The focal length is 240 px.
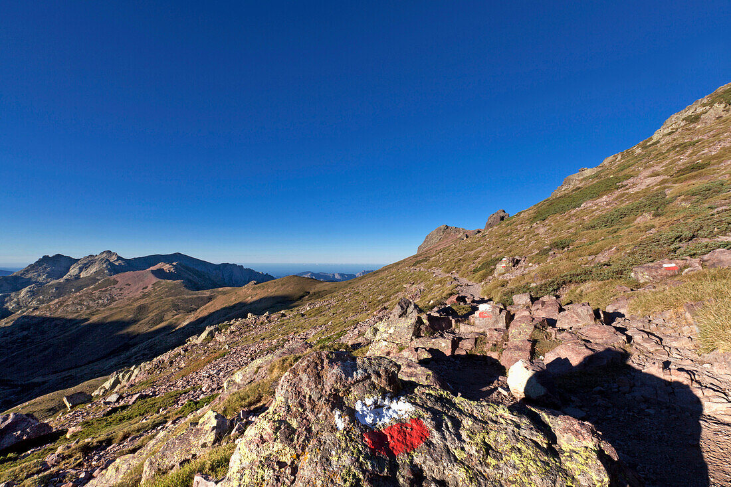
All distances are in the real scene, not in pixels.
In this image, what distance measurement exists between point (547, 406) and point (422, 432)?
751 centimetres

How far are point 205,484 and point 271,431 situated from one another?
1923mm

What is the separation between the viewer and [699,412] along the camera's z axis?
7.50 meters

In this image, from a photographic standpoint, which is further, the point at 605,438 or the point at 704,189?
the point at 704,189

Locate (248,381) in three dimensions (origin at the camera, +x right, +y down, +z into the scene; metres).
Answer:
(-8.04, 9.48, 16.33)

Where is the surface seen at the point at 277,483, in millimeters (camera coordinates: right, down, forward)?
(-1622, 4420, 4387)

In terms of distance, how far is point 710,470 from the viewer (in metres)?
5.89

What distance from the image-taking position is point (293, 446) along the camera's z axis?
16.2ft

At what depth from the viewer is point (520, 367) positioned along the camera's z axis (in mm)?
10297

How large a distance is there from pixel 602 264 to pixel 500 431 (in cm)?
2422

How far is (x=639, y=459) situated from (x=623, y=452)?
31 cm

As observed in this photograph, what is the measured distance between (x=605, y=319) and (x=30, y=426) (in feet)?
131

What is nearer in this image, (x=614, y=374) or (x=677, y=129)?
(x=614, y=374)

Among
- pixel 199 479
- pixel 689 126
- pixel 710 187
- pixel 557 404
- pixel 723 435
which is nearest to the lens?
pixel 199 479

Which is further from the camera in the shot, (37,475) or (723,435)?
(37,475)

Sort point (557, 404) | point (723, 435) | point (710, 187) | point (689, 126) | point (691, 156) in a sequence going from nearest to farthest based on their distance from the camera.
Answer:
point (723, 435)
point (557, 404)
point (710, 187)
point (691, 156)
point (689, 126)

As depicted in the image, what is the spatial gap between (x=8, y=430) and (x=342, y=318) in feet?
113

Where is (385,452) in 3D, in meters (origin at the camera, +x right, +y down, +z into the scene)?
(0.41, 4.22, 4.80)

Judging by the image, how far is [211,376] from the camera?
29.0m

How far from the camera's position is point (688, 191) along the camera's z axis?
30078 mm

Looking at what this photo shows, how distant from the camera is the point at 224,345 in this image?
166 ft

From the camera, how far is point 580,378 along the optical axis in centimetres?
1073

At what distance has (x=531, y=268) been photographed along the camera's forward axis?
103ft
